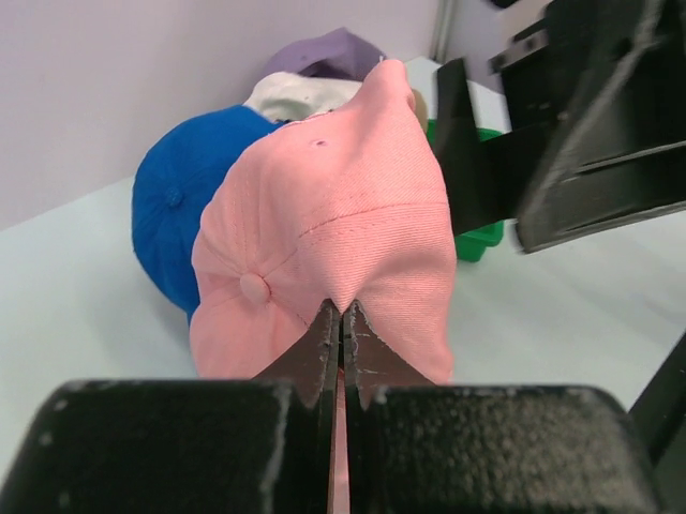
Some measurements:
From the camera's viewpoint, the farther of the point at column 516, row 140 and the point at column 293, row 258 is the point at column 516, row 140.
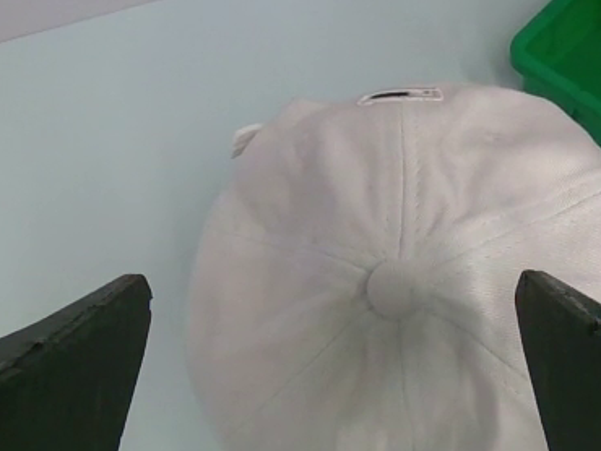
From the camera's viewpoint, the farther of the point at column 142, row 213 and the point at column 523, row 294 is the point at column 142, row 213.
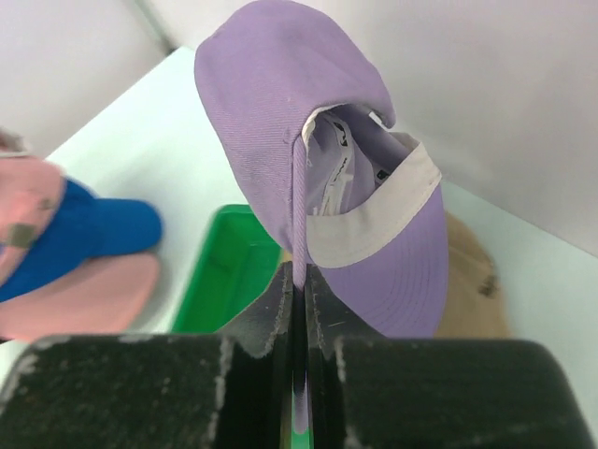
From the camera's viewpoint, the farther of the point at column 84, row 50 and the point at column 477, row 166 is the point at column 84, row 50.
